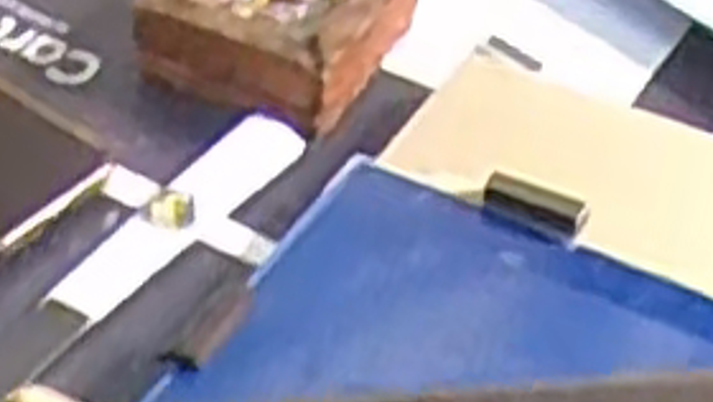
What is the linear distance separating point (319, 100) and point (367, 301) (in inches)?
4.76

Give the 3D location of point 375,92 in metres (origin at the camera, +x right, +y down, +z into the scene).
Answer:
(0.009, -0.051, 0.702)

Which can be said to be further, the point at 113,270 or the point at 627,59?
the point at 627,59

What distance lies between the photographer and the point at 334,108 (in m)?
0.641

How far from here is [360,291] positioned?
0.553 metres

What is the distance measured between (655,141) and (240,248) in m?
0.185

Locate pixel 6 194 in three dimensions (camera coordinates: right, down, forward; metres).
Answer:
(-0.142, -0.003, 0.607)

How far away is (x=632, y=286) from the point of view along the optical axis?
56.0 centimetres

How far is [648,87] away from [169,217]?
228 millimetres

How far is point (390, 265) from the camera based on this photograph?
563mm

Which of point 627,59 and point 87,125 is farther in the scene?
point 627,59

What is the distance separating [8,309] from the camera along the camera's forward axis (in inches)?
22.74

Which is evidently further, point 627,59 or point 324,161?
point 627,59

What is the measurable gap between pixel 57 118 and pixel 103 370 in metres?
0.135

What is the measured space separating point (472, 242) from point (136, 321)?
0.436ft

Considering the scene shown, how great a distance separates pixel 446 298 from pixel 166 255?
0.120 meters

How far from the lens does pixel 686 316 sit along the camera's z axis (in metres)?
0.550

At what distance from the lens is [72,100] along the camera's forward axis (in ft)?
2.151

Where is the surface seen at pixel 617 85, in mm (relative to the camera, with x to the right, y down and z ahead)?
(127, -56, 729)

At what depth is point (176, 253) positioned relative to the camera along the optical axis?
60.2 centimetres

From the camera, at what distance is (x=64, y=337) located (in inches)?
22.45
